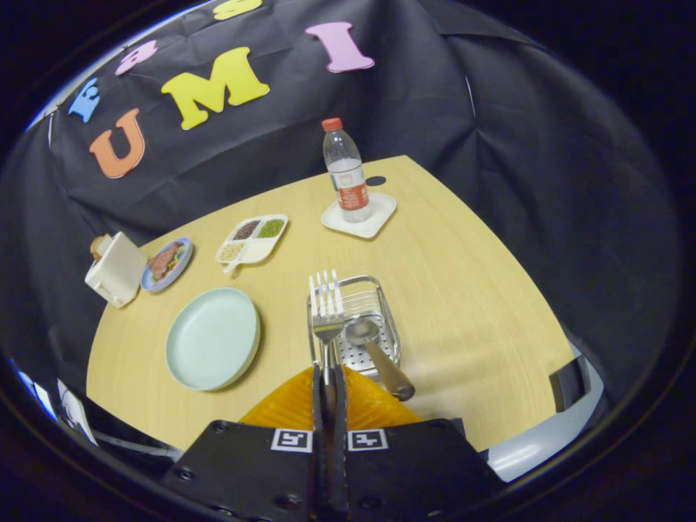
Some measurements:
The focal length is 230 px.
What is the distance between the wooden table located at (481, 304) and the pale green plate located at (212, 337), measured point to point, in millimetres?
I get 414 millimetres.

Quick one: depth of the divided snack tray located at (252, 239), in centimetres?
I'd say 48.9 centimetres.

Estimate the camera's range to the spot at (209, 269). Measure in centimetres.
About 47.4 centimetres.

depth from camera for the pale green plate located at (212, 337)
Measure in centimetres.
Somewhere near 31.9 centimetres.

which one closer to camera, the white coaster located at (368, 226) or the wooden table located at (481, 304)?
Going with the wooden table.

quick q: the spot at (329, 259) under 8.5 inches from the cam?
No.

